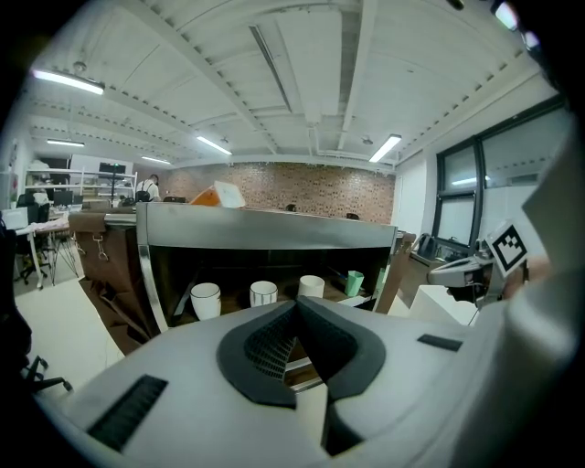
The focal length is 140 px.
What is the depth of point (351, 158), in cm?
323.5
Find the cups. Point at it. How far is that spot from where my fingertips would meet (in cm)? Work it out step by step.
Where the fingertips would meet: at (303, 296), depth ≈ 11.0 cm
Cups: at (263, 292), depth ≈ 35.8 cm
Ahead = object depth - fingertip depth = 35.8 - 11.0 = 24.8 cm
Right of the fingertips ≈ -9.2 cm
Down from the fingertips ≈ 10.9 cm
Straight-line distance = √(ahead² + right² + down²) = √(24.8² + (-9.2)² + 10.9²) = 28.6 cm
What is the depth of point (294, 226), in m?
0.289
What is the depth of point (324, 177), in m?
3.519
